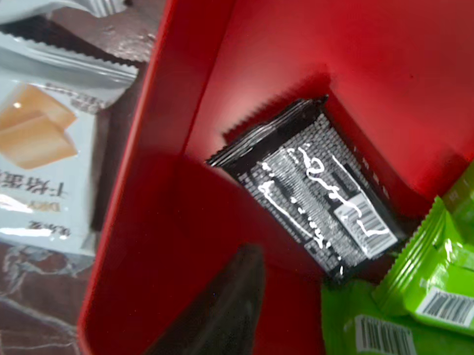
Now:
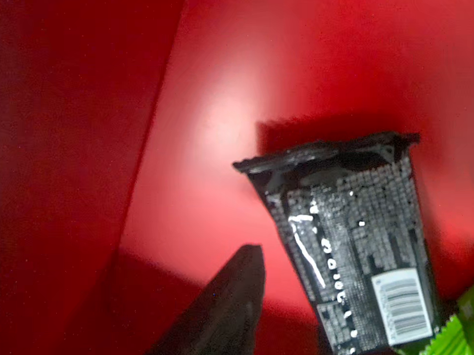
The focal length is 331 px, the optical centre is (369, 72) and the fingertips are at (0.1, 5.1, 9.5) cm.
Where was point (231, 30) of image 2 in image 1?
[267, 9]
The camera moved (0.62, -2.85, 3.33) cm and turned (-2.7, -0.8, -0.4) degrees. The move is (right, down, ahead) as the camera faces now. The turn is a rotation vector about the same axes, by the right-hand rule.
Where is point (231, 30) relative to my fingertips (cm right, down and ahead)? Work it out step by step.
Match in image 1: (267, 9)
Lens distortion: small, but non-square pixels can throw off triangulation
Depth ≈ 9.5 cm
Right of the camera = (x − centre x) × depth ÷ focal length = (231 − 369) × 9.5 ÷ 331 = -4.0 cm
Down from the camera = (y − centre y) × depth ÷ focal length = (30 − 72) × 9.5 ÷ 331 = -1.2 cm
Offset = (right, down, depth) − fingertips = (-4.0, -1.2, 9.5) − (0.1, 5.1, 9.5) = (-4.1, -6.3, 0.0) cm
Between the fingers? no
